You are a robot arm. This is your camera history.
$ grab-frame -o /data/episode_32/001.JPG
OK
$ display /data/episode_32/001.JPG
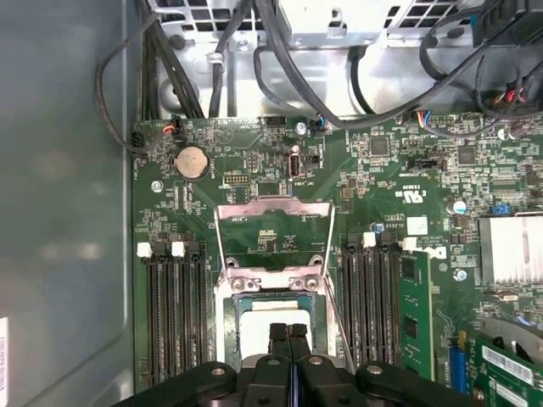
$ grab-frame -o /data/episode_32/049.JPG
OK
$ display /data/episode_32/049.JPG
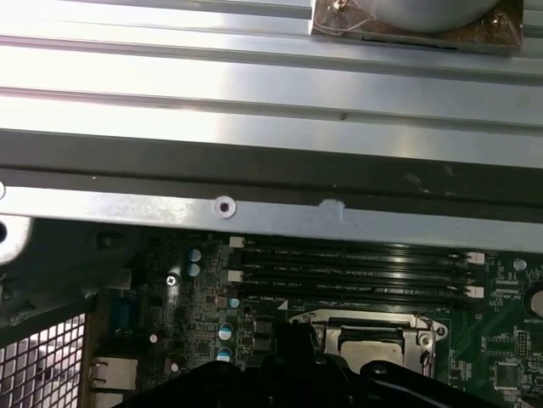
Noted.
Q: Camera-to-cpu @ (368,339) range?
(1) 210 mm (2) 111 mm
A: (1)
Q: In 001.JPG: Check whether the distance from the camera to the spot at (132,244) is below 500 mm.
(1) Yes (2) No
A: (1)
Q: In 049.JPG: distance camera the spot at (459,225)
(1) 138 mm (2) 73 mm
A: (2)
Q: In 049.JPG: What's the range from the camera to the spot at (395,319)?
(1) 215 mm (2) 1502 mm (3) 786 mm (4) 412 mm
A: (1)
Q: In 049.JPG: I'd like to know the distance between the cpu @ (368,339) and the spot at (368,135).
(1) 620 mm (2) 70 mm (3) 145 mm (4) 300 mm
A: (3)
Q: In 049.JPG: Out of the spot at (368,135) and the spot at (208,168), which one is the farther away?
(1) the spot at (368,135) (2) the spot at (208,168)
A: (1)
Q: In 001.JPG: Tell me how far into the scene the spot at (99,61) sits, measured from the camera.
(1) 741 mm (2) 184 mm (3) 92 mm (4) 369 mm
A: (2)
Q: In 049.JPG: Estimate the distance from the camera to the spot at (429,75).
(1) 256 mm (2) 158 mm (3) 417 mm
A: (1)
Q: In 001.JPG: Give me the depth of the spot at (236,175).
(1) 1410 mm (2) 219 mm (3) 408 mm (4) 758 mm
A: (2)
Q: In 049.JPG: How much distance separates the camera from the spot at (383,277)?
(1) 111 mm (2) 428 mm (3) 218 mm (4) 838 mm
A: (3)
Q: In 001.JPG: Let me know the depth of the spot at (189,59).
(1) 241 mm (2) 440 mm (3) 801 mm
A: (1)
